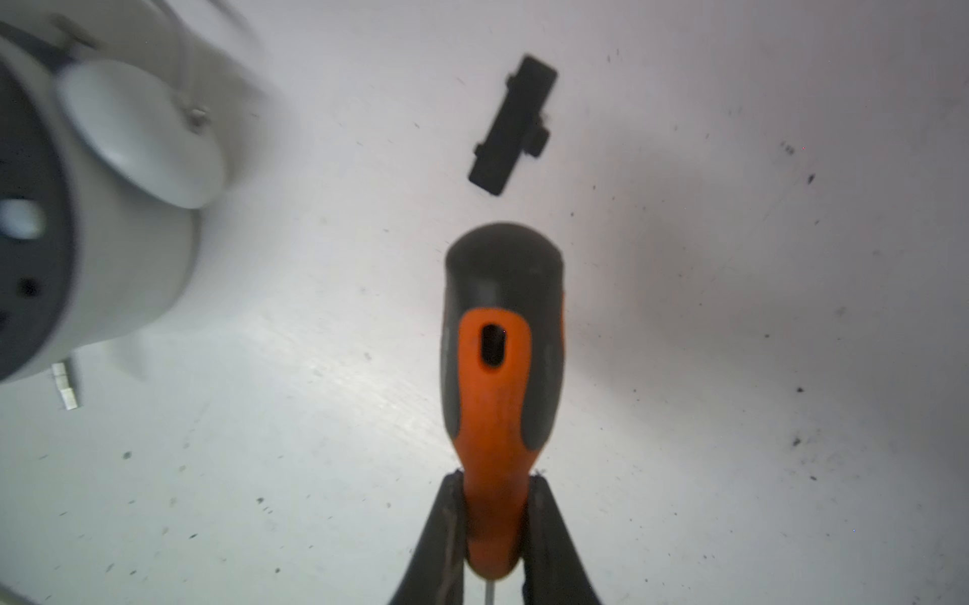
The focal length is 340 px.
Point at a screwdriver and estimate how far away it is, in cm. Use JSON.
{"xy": [509, 362], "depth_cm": 6.1}
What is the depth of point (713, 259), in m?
0.16
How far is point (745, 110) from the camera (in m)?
0.16
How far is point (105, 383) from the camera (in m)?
0.17
